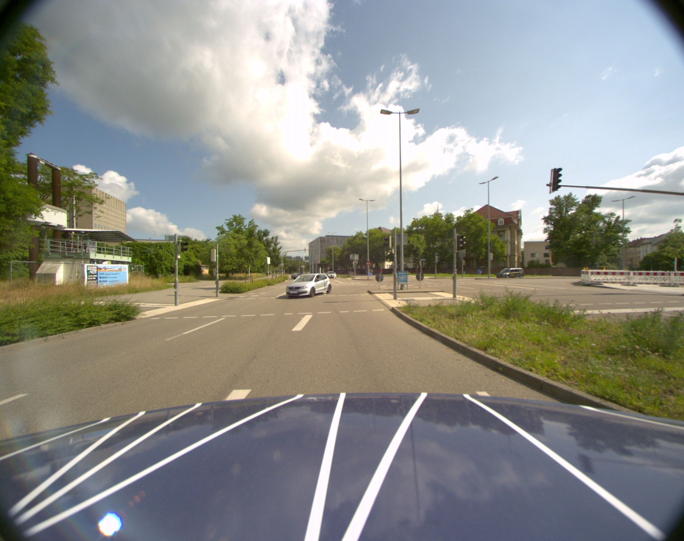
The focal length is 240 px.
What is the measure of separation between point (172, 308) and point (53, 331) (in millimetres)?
5616

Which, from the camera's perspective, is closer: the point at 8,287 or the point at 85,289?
the point at 85,289

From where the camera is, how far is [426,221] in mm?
72800

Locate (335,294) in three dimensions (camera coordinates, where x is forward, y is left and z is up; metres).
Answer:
(16.90, 0.59, -1.48)

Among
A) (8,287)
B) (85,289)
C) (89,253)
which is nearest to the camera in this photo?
(85,289)

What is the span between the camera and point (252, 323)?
8049 millimetres

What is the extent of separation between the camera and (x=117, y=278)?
59.2 feet

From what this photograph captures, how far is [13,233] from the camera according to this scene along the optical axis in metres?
10.7

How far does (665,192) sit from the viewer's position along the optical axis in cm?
1229

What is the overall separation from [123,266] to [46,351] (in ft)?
54.2

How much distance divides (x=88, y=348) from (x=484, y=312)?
11082 mm

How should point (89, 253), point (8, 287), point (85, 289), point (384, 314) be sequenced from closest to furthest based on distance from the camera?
point (384, 314) → point (85, 289) → point (8, 287) → point (89, 253)

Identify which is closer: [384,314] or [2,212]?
[384,314]

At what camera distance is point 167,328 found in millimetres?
7762

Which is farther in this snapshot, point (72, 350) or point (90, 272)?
point (90, 272)

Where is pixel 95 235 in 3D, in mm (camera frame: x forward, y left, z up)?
(53441, 55109, 8344)

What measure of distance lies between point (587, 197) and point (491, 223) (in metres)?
37.8

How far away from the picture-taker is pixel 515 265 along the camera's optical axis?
7355 centimetres

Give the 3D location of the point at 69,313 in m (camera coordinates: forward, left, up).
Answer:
(6.75, 7.69, -1.13)

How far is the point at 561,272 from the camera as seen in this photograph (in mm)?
60445

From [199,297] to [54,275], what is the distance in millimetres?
9883

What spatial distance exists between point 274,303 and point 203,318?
3991 millimetres

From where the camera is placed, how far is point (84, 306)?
281 inches
